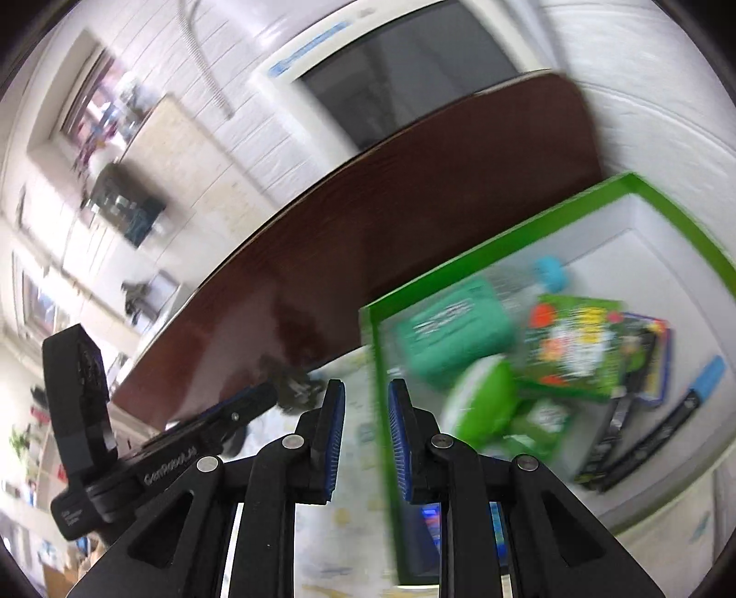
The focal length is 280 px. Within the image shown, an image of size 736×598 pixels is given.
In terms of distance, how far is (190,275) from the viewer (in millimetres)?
791

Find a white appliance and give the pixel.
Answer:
(413, 59)

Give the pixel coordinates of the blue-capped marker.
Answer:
(690, 404)

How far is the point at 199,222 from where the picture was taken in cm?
67.4

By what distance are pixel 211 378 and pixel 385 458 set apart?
0.849 feet

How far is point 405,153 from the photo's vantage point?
151 mm

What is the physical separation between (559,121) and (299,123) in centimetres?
18.8

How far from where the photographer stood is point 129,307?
0.732 meters

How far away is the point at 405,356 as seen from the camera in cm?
19.5

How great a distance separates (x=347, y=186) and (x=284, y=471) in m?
0.159

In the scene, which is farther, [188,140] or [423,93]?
[188,140]

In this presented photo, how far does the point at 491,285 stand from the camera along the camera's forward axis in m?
0.215

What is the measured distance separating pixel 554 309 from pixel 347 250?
143 millimetres

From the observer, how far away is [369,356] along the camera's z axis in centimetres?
19.9

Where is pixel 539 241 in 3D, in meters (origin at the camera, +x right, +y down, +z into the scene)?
(0.134, -0.057, 0.185)

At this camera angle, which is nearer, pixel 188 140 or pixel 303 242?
pixel 303 242

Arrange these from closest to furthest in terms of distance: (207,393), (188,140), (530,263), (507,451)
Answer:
(507,451) < (530,263) < (207,393) < (188,140)

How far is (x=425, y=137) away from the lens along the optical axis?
5.67 inches

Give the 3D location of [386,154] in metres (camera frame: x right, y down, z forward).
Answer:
(0.012, -0.097, 0.152)
